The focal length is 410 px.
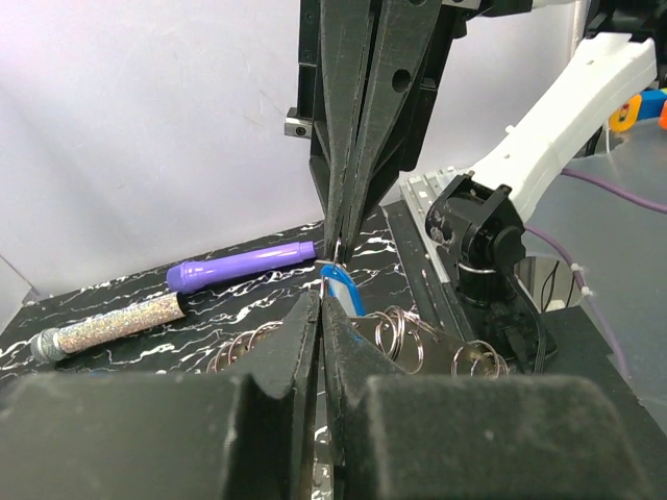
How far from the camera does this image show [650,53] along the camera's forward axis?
14.58 inches

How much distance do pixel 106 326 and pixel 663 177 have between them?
81.3cm

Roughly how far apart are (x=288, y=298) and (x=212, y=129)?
0.278 meters

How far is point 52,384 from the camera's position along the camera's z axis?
3.3 centimetres

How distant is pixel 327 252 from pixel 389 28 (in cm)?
9.7

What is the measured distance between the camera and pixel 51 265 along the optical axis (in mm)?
767

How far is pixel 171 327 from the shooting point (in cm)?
59.8

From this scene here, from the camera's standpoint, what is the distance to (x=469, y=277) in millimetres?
435

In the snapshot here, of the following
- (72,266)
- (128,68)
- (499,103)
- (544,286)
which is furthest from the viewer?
(72,266)

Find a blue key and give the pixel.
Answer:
(342, 286)

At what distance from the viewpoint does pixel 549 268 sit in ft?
1.611

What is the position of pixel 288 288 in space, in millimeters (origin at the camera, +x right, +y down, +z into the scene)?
(-55, 50, 595)

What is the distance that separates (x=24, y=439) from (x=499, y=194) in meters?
0.403

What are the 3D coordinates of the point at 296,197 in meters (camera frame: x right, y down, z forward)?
(-0.050, -0.095, 0.697)

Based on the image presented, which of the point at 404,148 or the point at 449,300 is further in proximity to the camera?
the point at 449,300

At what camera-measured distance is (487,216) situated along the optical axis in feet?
1.234

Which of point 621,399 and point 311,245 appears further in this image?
point 311,245

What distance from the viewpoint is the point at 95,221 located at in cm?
70.6
